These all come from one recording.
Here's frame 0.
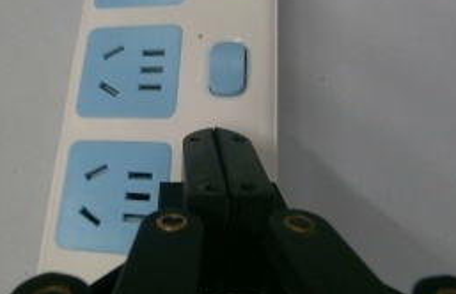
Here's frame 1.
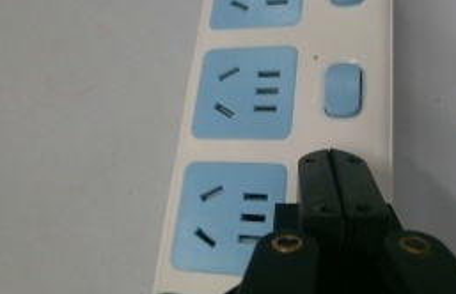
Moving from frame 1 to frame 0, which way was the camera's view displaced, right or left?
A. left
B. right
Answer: B
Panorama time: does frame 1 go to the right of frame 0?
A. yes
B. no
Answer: B
